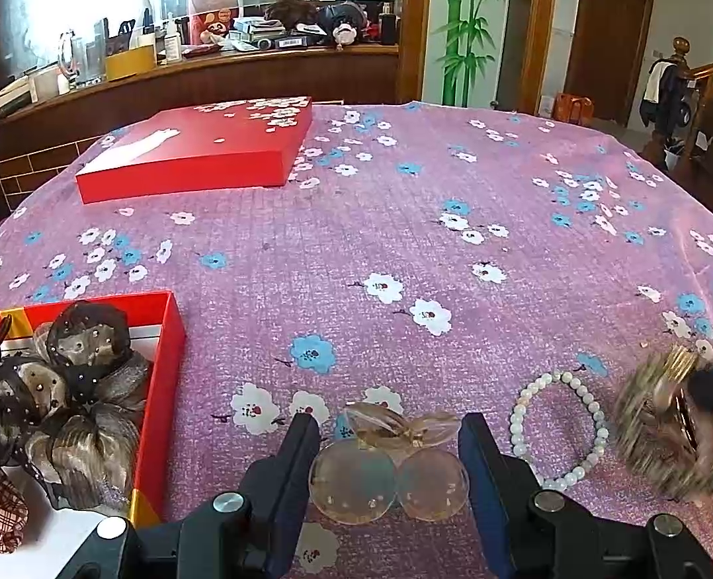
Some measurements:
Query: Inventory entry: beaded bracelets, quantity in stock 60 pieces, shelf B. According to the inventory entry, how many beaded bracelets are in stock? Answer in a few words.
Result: 60 pieces
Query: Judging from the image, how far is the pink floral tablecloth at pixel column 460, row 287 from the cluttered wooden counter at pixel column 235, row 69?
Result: Roughly 65.0 cm.
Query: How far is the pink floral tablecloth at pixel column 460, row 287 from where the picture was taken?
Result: Roughly 25.0 cm.
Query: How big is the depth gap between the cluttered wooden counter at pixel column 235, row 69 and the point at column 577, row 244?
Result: The cluttered wooden counter at pixel column 235, row 69 sits 36.2 cm further back.
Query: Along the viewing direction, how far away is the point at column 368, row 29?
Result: About 69.9 cm.
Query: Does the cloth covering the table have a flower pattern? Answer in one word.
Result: Yes
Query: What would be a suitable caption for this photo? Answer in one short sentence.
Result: A gripper reaches over a table with hair accessories, a beaded bracelet and red boxes.
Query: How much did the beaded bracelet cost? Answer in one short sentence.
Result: The photo can't tell us what the bracelet cost.
